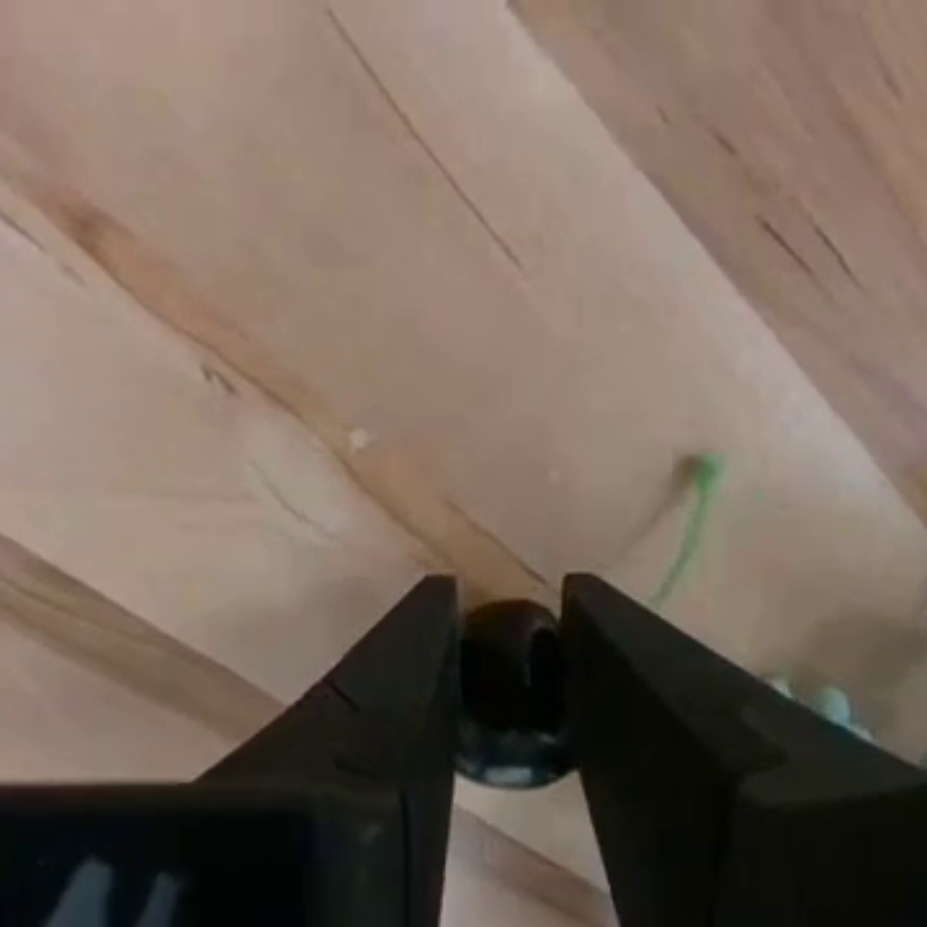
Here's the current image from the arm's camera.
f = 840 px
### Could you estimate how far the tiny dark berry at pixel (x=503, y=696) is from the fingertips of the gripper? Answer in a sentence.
The gap from the gripper tips to the tiny dark berry at pixel (x=503, y=696) is around 12 mm.

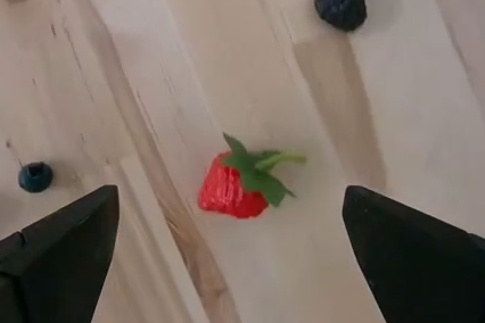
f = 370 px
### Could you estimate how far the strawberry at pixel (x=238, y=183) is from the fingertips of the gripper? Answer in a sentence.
The gap from the gripper tips to the strawberry at pixel (x=238, y=183) is around 52 mm.

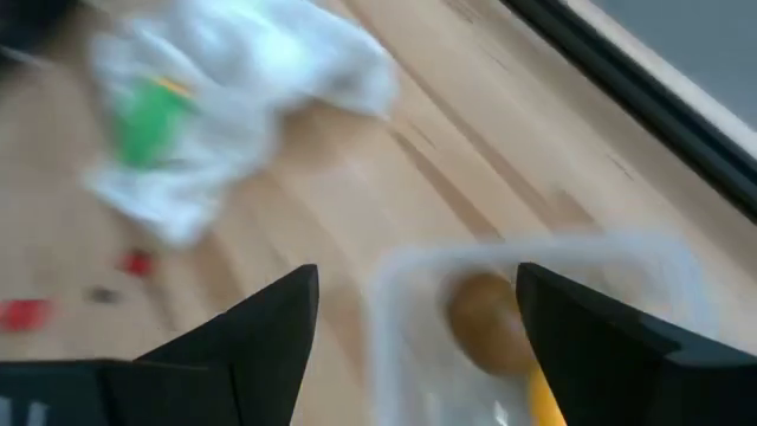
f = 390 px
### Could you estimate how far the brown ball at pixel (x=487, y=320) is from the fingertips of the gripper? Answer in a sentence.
The gap from the gripper tips to the brown ball at pixel (x=487, y=320) is around 135 mm.

